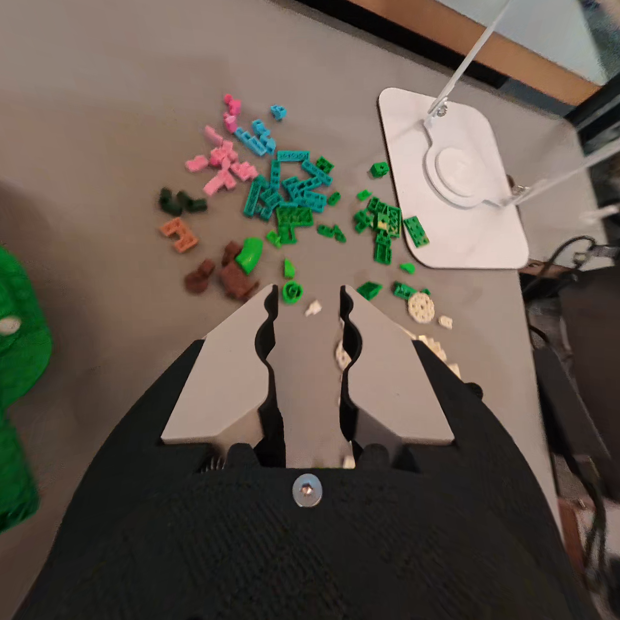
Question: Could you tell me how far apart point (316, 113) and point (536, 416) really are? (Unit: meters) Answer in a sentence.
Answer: The distance from point (316, 113) to point (536, 416) is 0.377 m.

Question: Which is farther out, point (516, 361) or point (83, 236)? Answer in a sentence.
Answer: Depth comparison of point (516, 361) and point (83, 236): the farther is point (516, 361).

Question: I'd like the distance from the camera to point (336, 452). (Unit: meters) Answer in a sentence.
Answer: The distance between the lens and point (336, 452) is 0.196 m.

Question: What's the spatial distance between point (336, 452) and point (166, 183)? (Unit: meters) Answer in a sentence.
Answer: distance from point (336, 452) to point (166, 183) is roughly 0.249 m

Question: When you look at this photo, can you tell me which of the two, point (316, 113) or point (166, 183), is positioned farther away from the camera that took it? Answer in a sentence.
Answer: In this photo, of point (316, 113) and point (166, 183), the more distant one is point (316, 113).

